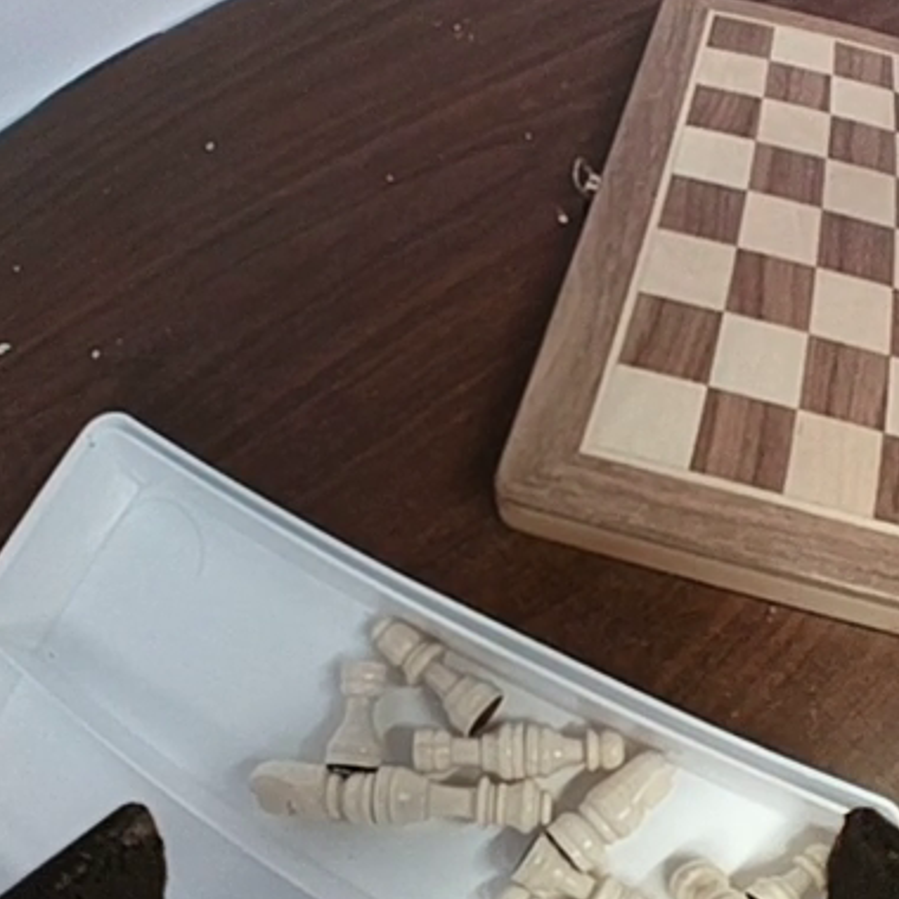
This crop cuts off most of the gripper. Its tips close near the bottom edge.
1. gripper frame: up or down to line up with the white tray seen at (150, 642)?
Down.
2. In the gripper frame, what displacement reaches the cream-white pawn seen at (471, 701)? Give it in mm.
Left by 7 millimetres, down by 65 millimetres and forward by 104 millimetres.
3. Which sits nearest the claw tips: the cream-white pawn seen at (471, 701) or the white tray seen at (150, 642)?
The cream-white pawn.
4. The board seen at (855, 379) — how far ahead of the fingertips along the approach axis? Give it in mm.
168 millimetres.
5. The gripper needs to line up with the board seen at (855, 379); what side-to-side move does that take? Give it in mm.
Right by 116 millimetres.
